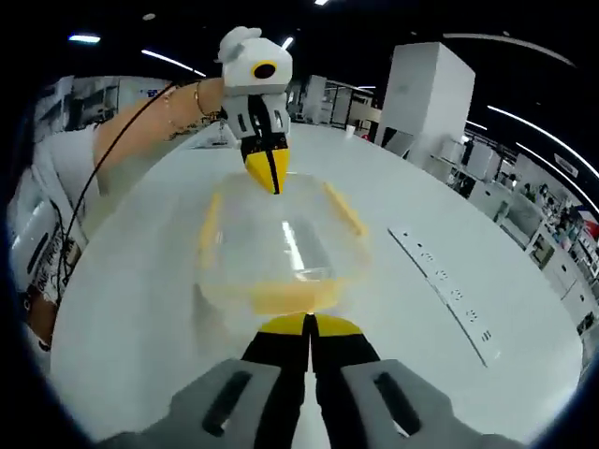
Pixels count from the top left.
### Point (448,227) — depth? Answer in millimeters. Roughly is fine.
399 mm

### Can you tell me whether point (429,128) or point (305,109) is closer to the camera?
point (429,128)

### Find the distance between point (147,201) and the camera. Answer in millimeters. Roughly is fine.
303 mm

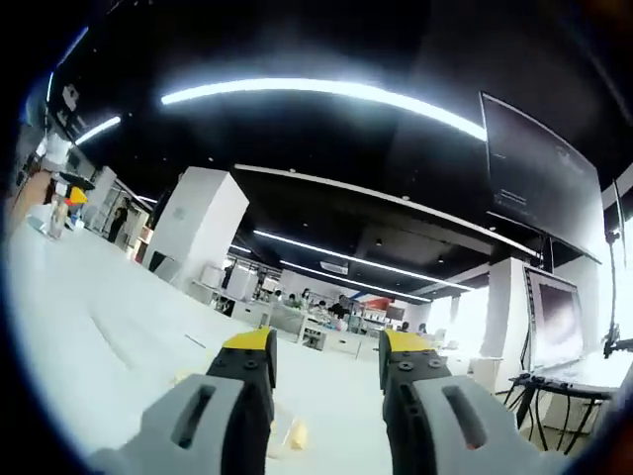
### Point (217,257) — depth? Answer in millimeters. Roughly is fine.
3383 mm

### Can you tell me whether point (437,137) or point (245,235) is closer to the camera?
point (437,137)

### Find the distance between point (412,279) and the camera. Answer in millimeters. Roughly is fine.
4958 mm

